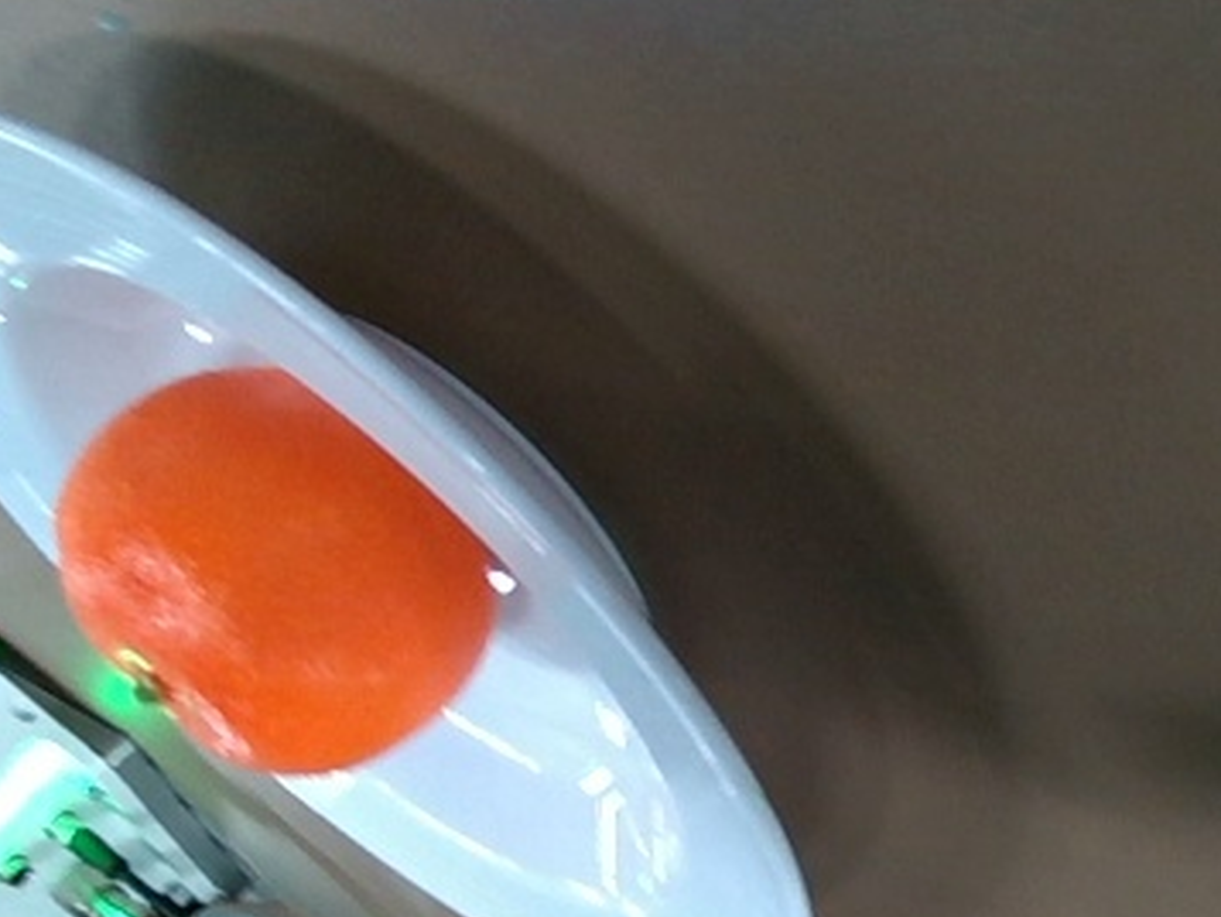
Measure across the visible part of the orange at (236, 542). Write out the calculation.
Real size ≈ 6.8 cm
Endpoints: (110, 422), (422, 720)
Size in pixels = √((422 - 110)² + (720 - 422)²) = 431 px
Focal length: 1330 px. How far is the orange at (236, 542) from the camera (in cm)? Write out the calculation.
Distance from the camera = focal length · real size / size in pixels = 1330 · 6.8 / 431 = 21.0 cm
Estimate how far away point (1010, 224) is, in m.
0.14
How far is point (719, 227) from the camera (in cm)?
16.0
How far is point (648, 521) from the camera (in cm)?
21.7
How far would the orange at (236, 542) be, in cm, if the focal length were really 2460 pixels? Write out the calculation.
Distance from the camera = focal length · real size / size in pixels = 2460 · 6.8 / 431 = 38.8 cm
